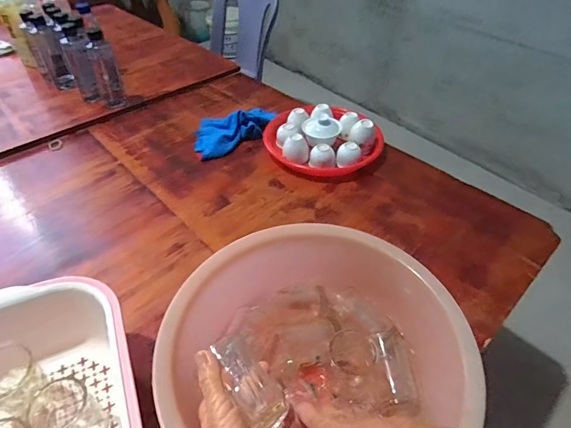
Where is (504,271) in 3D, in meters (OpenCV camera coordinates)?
(0.337, 0.088, 0.584)

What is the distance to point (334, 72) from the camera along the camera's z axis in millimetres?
2097

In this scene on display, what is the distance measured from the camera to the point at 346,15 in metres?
1.88

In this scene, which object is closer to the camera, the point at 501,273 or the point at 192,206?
the point at 501,273

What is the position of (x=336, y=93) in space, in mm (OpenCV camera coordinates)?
(286, -684, 2143)

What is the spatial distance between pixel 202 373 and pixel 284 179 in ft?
1.55

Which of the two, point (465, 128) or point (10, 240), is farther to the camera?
point (465, 128)

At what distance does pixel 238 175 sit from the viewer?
77.3 cm

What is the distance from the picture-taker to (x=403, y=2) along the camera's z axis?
159.3cm

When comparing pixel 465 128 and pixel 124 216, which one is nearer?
pixel 124 216

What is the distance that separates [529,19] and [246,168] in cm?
113.0

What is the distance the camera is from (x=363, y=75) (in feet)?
6.42

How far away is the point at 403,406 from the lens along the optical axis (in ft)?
1.38

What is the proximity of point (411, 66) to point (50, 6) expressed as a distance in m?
1.39

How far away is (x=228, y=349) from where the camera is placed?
46.6cm

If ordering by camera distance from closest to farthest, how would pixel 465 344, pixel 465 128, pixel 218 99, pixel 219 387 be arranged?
pixel 219 387, pixel 465 344, pixel 218 99, pixel 465 128

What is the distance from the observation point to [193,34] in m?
2.44

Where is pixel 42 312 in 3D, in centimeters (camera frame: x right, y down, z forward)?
(-28.0, 11.3, 43.8)

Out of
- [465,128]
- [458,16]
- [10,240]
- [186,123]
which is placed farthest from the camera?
[465,128]

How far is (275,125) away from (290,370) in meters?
0.54

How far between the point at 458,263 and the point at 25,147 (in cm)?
92.2

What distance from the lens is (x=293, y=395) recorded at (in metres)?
0.45

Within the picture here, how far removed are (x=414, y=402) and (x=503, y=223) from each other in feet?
1.22
